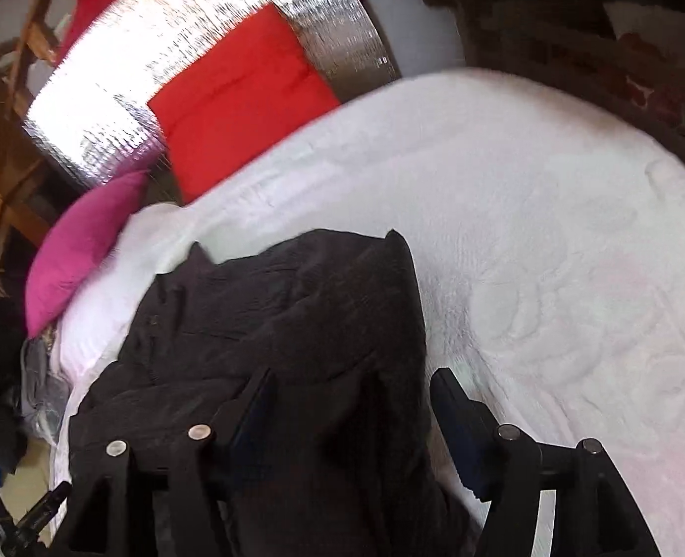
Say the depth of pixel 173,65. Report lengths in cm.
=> Roughly 53.6 centimetres from the viewpoint.
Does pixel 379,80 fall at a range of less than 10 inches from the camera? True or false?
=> false
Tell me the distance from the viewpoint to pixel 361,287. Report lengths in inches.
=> The camera is 6.3 inches from pixel 361,287.
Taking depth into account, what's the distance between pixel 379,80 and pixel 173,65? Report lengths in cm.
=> About 53.2 centimetres.
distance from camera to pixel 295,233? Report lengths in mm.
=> Roughly 298 millimetres.
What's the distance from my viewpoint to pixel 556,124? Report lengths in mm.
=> 220 millimetres from the camera.
